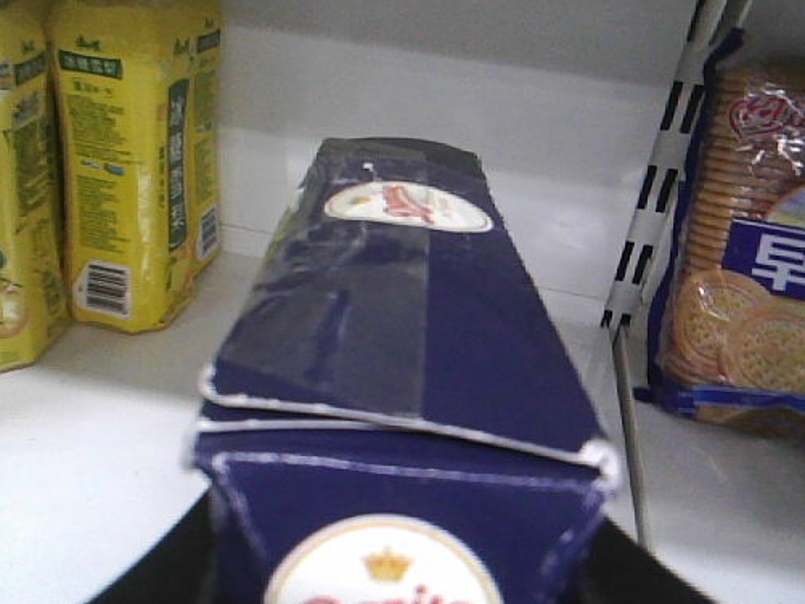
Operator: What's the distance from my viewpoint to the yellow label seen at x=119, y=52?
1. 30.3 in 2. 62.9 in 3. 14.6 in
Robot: 3. 14.6 in
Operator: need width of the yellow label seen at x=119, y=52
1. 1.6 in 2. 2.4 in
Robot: 2. 2.4 in
